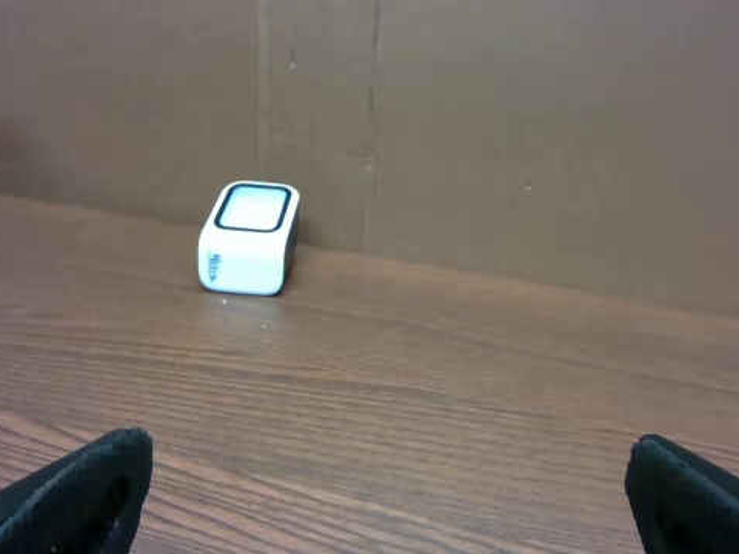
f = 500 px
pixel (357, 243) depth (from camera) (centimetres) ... 65
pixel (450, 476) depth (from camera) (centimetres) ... 32
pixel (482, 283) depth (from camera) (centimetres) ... 59
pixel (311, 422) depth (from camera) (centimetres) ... 36
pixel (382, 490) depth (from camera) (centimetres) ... 31
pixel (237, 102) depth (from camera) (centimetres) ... 62
